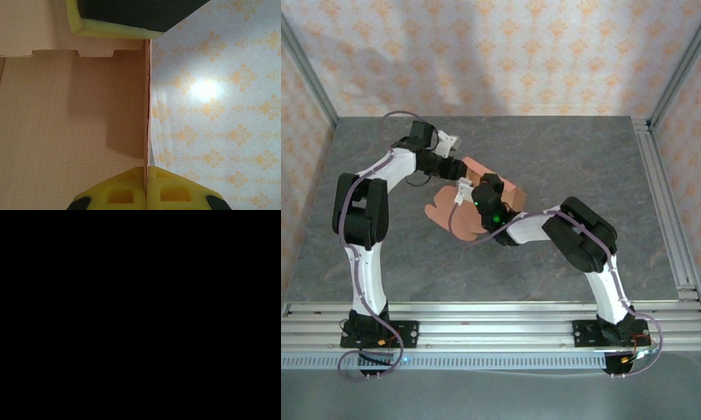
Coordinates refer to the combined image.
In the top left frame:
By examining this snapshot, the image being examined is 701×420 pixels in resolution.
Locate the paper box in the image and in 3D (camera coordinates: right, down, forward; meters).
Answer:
[64,126], at (-0.059, 0.017, 0.144)

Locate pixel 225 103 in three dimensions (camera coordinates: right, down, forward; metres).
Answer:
(0.192, -0.003, 0.413)

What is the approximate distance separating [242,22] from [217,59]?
79 mm

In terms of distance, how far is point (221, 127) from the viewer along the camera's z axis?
43.8cm

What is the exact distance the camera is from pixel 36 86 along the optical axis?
0.501ft

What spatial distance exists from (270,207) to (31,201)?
60.7cm

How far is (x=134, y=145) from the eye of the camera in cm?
13.3

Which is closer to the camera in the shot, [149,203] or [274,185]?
[149,203]

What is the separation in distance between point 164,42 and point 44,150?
1.062 ft

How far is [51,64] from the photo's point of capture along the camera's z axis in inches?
6.08

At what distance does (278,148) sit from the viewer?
0.424 meters

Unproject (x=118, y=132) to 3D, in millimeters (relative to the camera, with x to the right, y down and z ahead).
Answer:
(-16, 20, 137)

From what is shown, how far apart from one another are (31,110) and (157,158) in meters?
0.425

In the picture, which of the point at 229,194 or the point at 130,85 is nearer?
the point at 130,85

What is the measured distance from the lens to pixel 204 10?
1.148 ft

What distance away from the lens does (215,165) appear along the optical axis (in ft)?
1.599

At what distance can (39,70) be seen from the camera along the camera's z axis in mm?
154
